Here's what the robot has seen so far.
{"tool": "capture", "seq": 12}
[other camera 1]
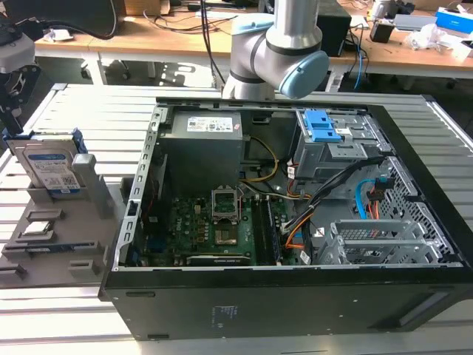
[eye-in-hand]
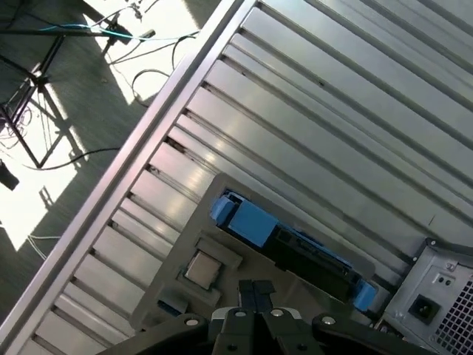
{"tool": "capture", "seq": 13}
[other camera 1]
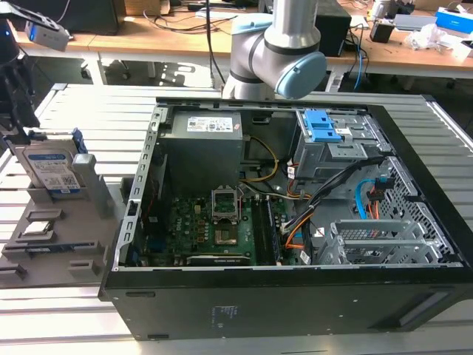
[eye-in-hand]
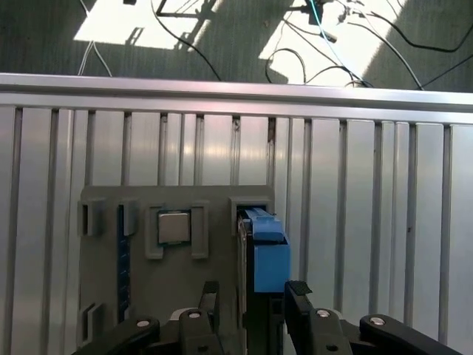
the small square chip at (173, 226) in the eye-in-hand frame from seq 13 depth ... 30.1 cm
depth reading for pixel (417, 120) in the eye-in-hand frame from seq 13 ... 32.8 cm
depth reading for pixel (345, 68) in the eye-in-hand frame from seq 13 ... 118.6 cm
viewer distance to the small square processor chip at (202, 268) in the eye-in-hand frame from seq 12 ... 32.7 cm
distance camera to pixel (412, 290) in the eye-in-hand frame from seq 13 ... 32.5 cm
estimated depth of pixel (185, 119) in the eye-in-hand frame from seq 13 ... 32.2 cm
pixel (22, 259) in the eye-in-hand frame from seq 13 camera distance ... 31.6 cm
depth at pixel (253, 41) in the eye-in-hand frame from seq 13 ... 117.0 cm
